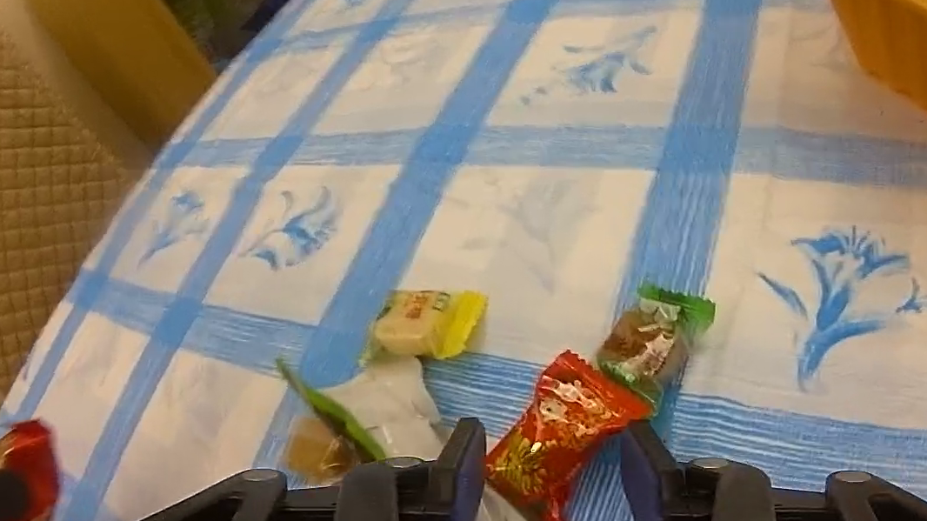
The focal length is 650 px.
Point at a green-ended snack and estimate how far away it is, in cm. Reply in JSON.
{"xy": [653, 343], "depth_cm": 18.5}
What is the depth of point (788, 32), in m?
0.27
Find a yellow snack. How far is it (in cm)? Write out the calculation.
Pixel: (427, 326)
Opposite edges: (428, 358), (429, 290)
Size in the image = sqrt((429 - 428)**2 + (358 - 290)**2) = 68 px
True size ~ 2.4 cm
Distance = focal length * true size / size in the image = 650 * 2.4 / 68 = 22.9 cm
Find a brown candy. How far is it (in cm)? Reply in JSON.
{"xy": [314, 448], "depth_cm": 20.5}
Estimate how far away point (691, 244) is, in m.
0.22
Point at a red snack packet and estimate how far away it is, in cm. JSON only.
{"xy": [562, 444], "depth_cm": 17.0}
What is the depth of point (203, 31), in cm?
110.7
